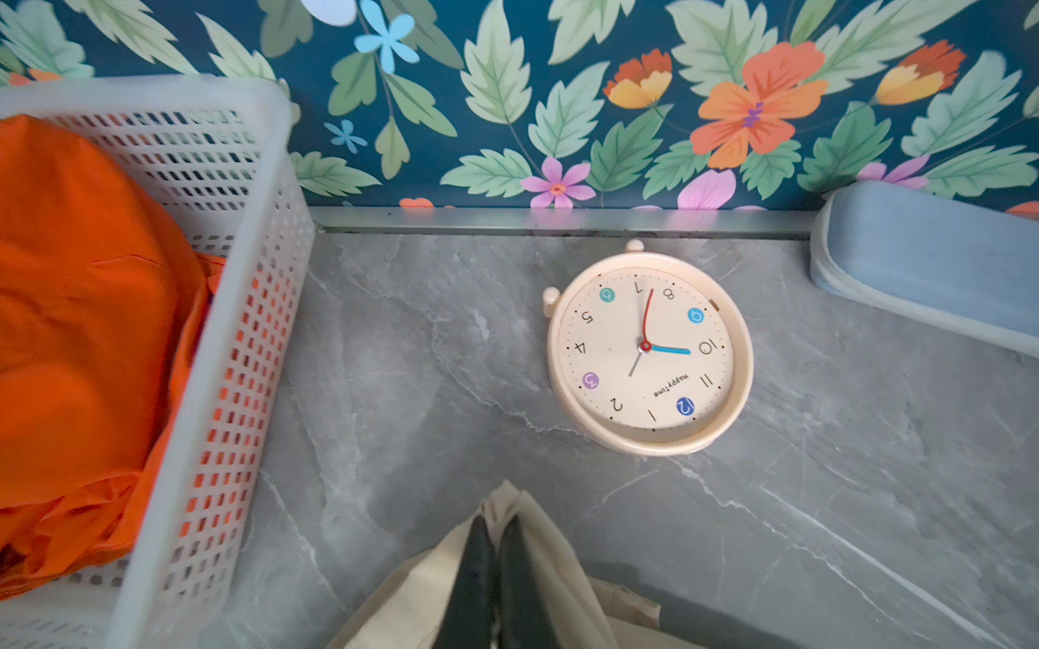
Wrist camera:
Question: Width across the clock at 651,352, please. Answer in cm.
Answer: 12.8 cm

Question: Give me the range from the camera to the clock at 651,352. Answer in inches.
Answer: 9.3 in

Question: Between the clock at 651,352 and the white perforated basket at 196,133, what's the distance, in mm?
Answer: 353 mm

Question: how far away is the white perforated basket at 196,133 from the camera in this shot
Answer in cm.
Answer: 26.4 cm

